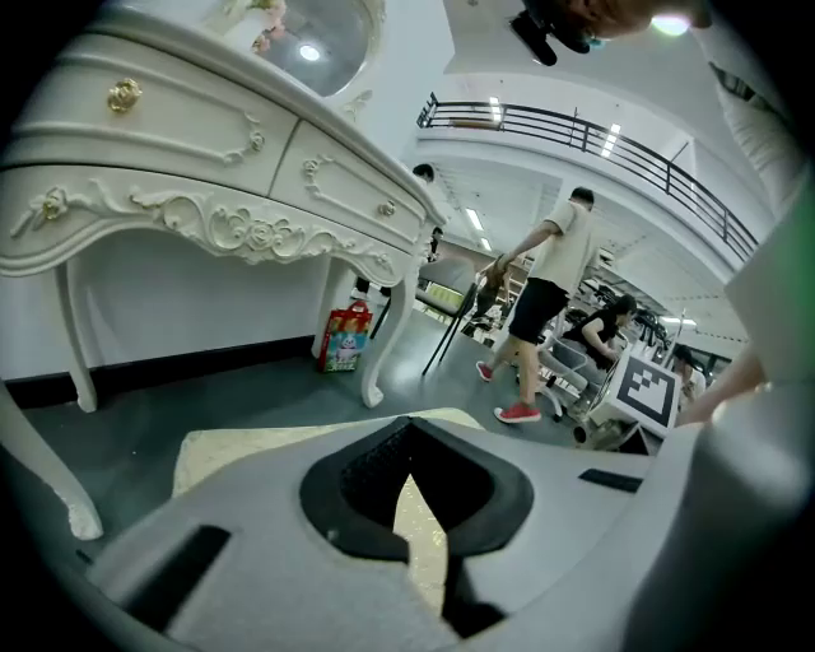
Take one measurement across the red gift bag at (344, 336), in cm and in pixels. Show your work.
Physical span ≈ 18.8 cm
Edges: (324, 332), (365, 341)
Apparent span = √((365 - 324)² + (341 - 332)²) = 42 px
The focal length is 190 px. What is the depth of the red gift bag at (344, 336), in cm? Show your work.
Distance from the camera = focal length × physical span / apparent span = 190 × 18.8 / 42 = 85.0 cm
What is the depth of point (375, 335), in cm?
136.2
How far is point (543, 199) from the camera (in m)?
2.38
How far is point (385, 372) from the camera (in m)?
1.03
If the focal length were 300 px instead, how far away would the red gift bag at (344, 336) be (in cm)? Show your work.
Distance from the camera = focal length × physical span / apparent span = 300 × 18.8 / 42 = 134.3 cm
